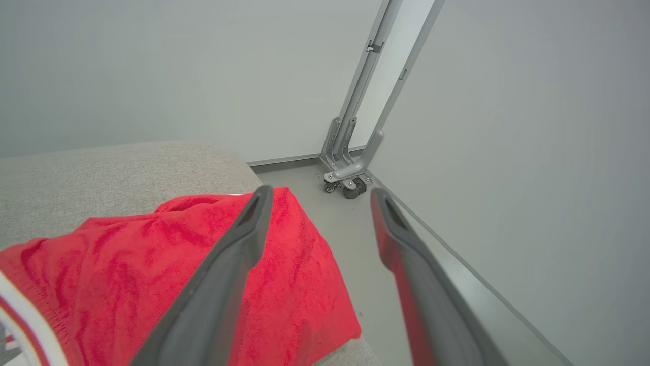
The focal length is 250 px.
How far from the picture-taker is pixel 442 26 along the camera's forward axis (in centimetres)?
60.8

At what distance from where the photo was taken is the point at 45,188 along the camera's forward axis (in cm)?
24.9

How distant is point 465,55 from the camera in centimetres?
57.1

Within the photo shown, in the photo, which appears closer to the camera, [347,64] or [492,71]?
[492,71]

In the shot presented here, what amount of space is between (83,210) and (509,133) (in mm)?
705

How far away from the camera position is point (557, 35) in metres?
0.441

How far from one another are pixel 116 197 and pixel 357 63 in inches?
27.50

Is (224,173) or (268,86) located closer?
(224,173)

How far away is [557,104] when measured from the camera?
1.495ft

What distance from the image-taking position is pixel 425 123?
66.7cm

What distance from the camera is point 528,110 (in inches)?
19.29

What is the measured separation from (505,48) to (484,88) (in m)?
0.084

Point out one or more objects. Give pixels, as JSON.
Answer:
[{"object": "garment", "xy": [152, 274]}, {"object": "wheeled metal stand", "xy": [350, 172]}, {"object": "grey floor", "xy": [355, 244]}]

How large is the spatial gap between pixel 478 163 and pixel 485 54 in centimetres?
24.1

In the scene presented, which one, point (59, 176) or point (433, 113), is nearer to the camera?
point (59, 176)

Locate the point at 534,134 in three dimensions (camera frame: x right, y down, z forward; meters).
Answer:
(0.423, -0.091, 0.489)

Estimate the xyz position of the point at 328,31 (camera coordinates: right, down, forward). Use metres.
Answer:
(0.013, -0.386, 0.642)

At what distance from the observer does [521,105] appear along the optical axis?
0.500 m
